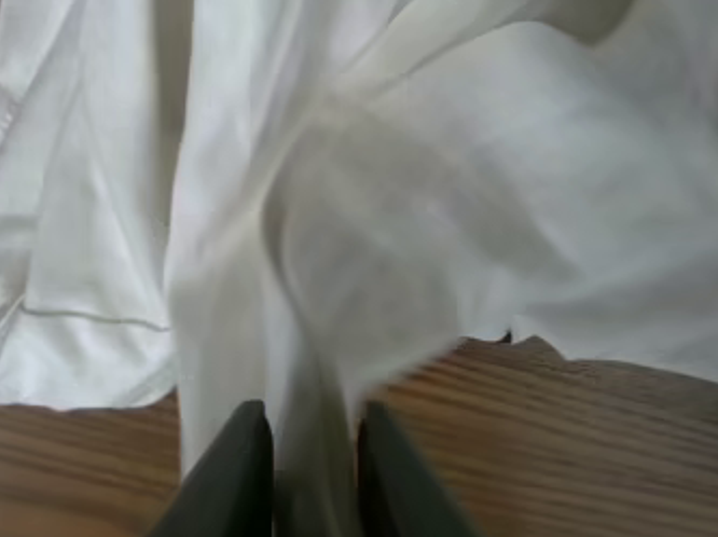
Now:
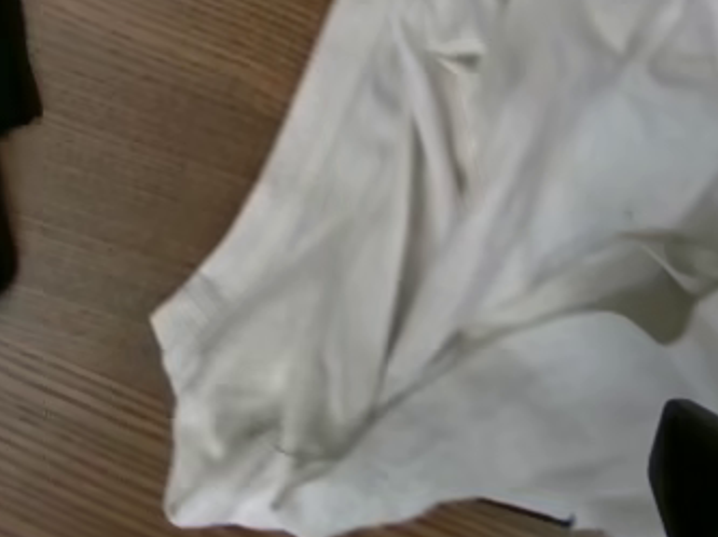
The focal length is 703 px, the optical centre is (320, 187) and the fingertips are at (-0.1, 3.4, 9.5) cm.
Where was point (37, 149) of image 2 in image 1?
out of view
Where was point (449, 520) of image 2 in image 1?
[440, 370]
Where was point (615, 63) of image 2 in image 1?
out of view
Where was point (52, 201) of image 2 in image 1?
out of view
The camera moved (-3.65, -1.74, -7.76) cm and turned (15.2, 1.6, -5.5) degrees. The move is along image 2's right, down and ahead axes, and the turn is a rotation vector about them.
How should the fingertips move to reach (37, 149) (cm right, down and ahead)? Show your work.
Same point in image 1: out of view, so can't triangulate
Depth by eye ≈ 24.9 cm
Right of the camera = (x - centre x) × depth / focal length = (37 - 320) × 24.9 / 703 = -10.0 cm
Down from the camera = (y - centre y) × depth / focal length = (149 - 187) × 24.9 / 703 = -1.3 cm
Offset = (right, down, depth) - fingertips = (-10.0, -1.3, 24.9) - (-0.1, 3.4, 9.5) = (-9.9, -4.7, 15.4) cm
Would the fingertips close on that exact spot? no
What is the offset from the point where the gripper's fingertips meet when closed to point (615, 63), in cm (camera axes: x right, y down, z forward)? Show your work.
Same point in image 1: out of view, so can't triangulate
Depth by eye ≈ 22.1 cm
Right of the camera = (x - centre x) × depth / focal length = (615 - 320) × 22.1 / 703 = 9.3 cm
Down from the camera = (y - centre y) × depth / focal length = (63 - 187) × 22.1 / 703 = -3.9 cm
Offset = (right, down, depth) - fingertips = (9.3, -3.9, 22.1) - (-0.1, 3.4, 9.5) = (9.4, -7.3, 12.6) cm
Would the fingertips close on that exact spot? no
